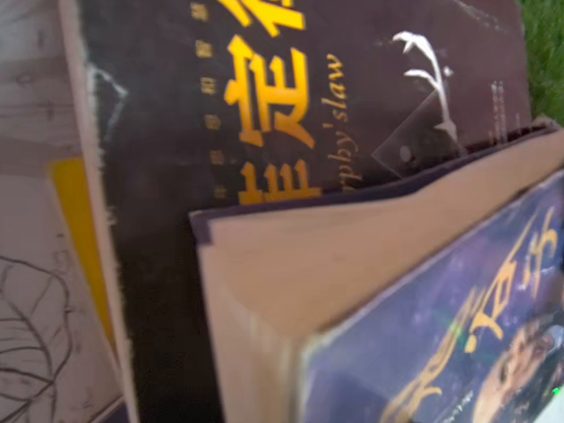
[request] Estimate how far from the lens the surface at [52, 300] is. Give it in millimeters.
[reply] 117
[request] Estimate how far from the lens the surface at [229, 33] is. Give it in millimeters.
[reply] 98
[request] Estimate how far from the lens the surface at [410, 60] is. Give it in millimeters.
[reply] 138
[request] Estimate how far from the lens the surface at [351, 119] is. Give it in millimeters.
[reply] 120
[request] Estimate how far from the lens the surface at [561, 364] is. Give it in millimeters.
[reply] 183
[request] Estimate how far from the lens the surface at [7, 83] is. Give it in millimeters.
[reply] 118
